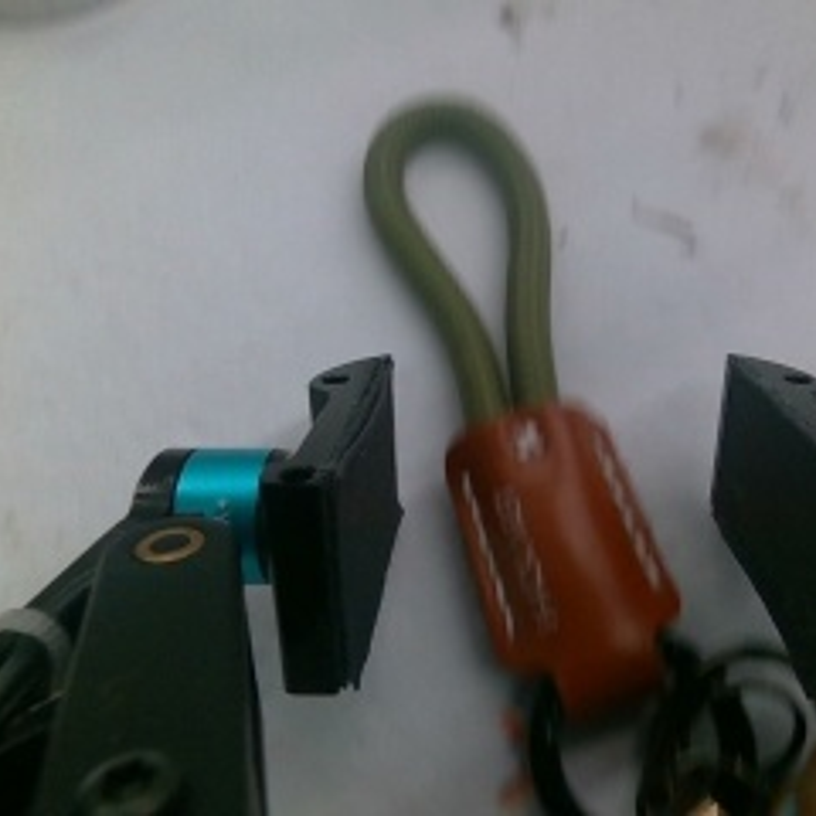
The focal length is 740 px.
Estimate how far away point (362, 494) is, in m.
0.081
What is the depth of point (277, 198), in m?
0.135
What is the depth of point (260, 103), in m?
0.144
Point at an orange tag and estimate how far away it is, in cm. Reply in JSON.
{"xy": [576, 583], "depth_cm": 10.0}
